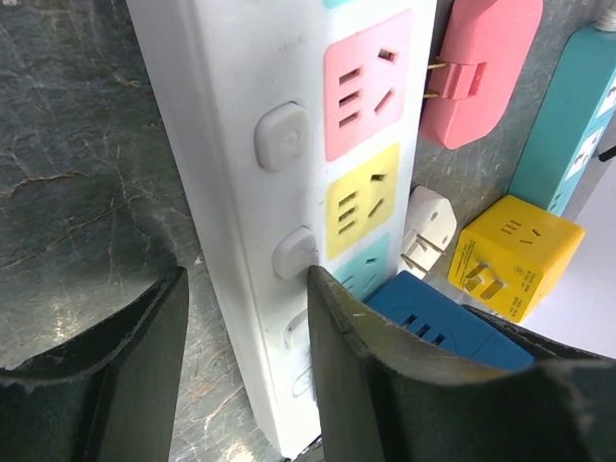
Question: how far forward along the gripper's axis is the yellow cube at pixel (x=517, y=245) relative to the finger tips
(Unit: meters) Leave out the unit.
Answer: 0.094

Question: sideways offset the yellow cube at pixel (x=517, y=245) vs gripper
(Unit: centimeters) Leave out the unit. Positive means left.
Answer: -18.5

